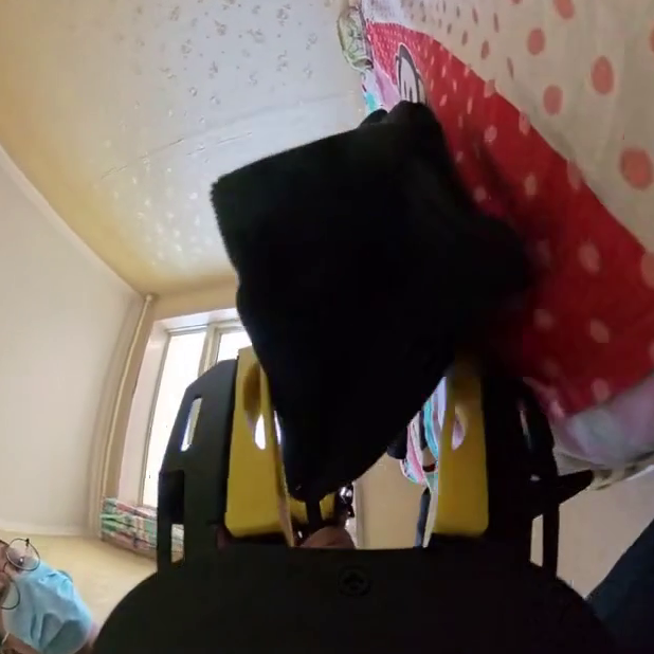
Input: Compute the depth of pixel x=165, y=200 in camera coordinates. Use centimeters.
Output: Maybe 167.6 centimeters.
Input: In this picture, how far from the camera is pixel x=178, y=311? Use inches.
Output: About 93.8 inches.
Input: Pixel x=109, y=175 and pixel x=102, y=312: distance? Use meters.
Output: Somewhere around 1.207 meters.
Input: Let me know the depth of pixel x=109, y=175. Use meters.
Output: Approximately 1.439 meters.
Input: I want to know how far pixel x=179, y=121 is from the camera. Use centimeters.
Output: Around 123.9 centimeters.
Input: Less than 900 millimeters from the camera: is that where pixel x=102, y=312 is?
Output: no
